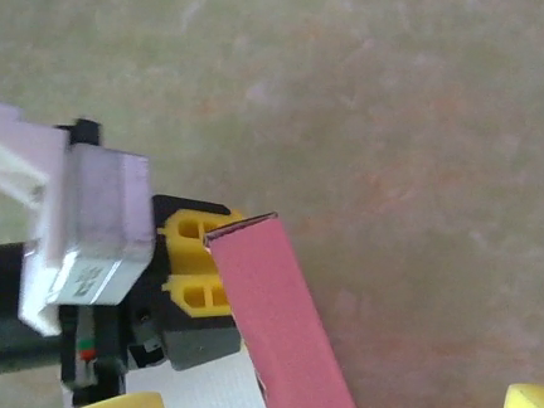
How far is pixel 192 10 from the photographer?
403mm

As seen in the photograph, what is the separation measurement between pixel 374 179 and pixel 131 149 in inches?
7.42

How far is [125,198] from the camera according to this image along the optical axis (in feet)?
0.52

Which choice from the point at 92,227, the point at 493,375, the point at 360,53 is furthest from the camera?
the point at 360,53

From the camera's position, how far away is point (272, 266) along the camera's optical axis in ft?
0.58

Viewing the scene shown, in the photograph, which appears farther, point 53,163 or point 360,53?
point 360,53

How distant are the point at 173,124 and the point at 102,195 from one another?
0.759 ft

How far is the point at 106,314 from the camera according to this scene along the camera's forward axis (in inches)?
7.66

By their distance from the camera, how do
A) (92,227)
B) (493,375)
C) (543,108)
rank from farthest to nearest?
1. (543,108)
2. (493,375)
3. (92,227)

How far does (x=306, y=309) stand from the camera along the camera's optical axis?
17.5cm

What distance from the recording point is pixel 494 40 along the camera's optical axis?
310 millimetres

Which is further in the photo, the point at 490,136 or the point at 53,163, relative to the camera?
the point at 490,136

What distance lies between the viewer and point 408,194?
30.2 cm

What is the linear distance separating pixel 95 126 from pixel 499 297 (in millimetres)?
226

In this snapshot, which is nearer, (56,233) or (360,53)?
(56,233)

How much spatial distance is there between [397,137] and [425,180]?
0.114 feet

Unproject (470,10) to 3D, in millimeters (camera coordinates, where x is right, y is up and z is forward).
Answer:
(134, 131, 321)

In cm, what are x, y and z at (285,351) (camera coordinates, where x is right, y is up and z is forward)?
(0.5, -5.2, 17.0)

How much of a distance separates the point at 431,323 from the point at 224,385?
134mm

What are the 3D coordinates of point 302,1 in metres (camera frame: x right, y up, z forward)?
(0.024, 0.151, 0.369)

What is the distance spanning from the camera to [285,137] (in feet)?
1.13

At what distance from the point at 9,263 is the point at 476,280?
236 mm

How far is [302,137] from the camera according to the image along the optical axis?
33.9 cm
